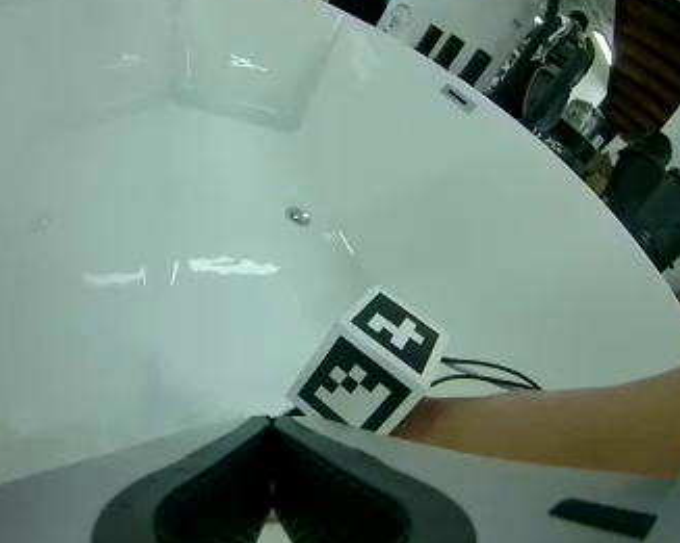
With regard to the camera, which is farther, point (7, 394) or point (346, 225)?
point (346, 225)

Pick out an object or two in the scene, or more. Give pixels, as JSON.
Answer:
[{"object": "background clutter", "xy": [639, 152]}]

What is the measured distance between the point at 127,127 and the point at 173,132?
127 mm

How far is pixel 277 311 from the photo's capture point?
1.815 ft

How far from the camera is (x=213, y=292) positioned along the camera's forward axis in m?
0.496

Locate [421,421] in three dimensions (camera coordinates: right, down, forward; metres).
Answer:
(0.061, 0.106, 0.218)

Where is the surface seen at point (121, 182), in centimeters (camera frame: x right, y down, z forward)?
(-44.6, -19.1, 53.6)

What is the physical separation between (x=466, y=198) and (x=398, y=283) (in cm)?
22.7

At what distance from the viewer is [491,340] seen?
545 mm

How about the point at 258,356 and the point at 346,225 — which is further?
the point at 346,225

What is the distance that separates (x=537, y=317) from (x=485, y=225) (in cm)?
18.5

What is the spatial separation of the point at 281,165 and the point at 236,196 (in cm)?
25.8

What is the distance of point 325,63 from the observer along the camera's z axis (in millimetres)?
1020

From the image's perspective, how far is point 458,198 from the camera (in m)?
0.624

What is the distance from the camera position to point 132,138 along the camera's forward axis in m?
0.617

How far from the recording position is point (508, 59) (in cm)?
394.1

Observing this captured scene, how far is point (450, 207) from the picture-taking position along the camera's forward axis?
0.637 meters

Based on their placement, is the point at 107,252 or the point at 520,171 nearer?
the point at 107,252
